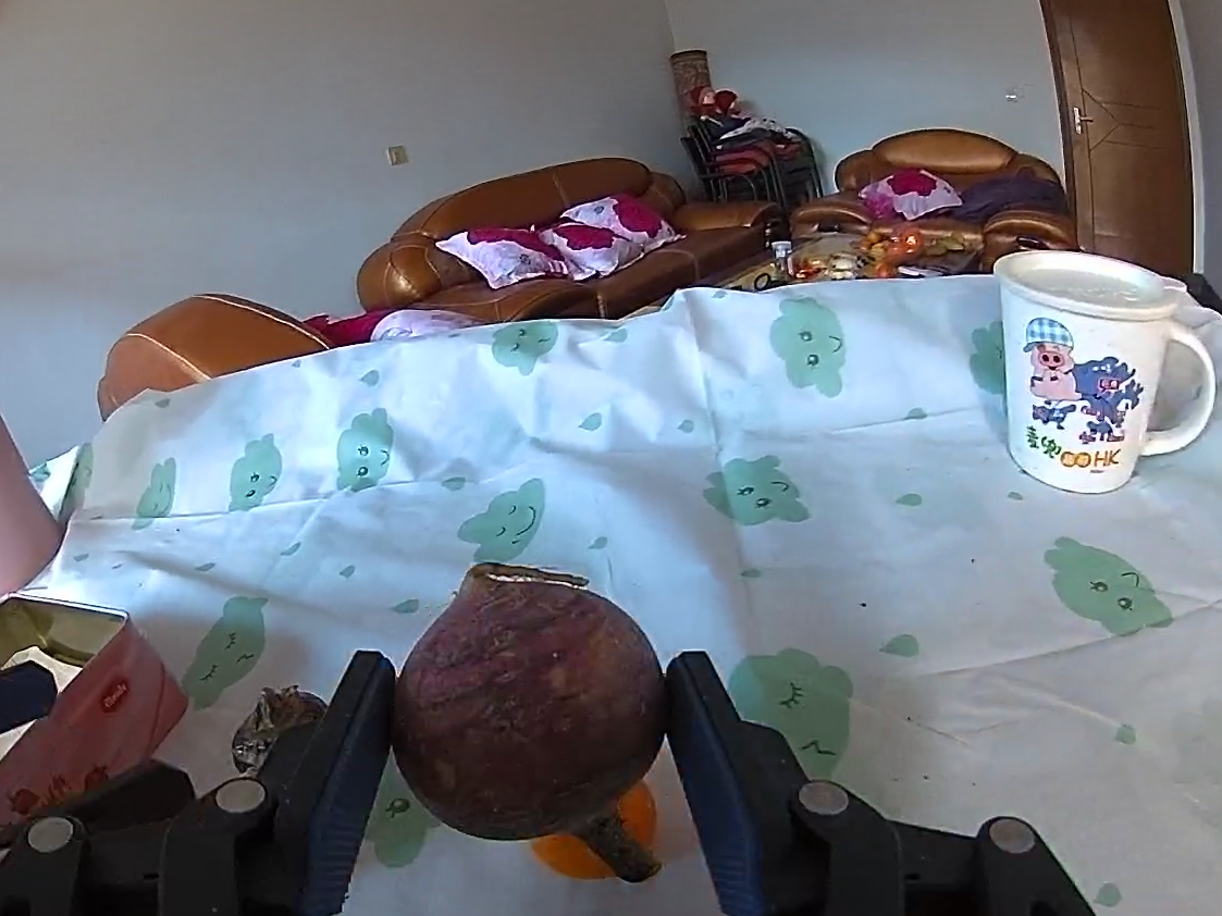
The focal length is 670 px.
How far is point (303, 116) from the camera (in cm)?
239.2
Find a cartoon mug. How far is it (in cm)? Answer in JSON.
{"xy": [1089, 326], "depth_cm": 19.8}
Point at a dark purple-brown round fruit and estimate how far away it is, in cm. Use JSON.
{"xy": [532, 705], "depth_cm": 9.9}
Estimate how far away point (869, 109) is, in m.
3.25
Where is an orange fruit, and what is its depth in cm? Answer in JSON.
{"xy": [569, 857], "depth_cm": 15.2}
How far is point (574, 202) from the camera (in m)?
3.07
